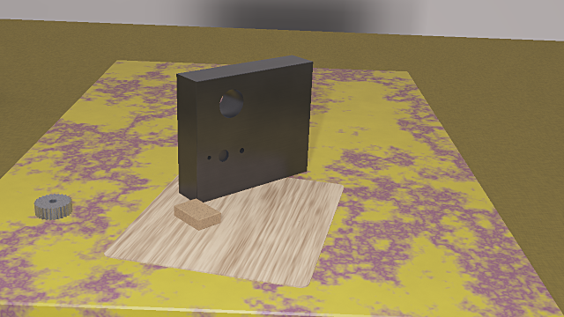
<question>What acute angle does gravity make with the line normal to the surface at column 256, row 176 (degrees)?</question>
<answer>90 deg</answer>
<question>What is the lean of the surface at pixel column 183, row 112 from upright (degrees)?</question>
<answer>0 deg</answer>
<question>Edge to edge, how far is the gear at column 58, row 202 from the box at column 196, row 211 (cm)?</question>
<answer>12.9cm</answer>
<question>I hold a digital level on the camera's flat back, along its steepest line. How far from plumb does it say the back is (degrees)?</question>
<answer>22 deg</answer>
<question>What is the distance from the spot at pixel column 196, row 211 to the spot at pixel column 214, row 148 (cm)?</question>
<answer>9.0cm</answer>
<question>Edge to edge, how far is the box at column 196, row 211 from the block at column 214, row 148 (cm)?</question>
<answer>1.2cm</answer>
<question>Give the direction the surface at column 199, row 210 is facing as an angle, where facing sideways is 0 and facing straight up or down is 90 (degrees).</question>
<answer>90 deg</answer>
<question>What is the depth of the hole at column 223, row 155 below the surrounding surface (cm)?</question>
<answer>0.5cm</answer>
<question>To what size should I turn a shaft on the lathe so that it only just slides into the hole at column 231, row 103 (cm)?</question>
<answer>3.8cm</answer>
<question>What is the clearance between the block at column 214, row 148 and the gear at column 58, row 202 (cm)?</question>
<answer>13.9cm</answer>
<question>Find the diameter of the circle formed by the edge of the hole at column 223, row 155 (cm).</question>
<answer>1.7cm</answer>
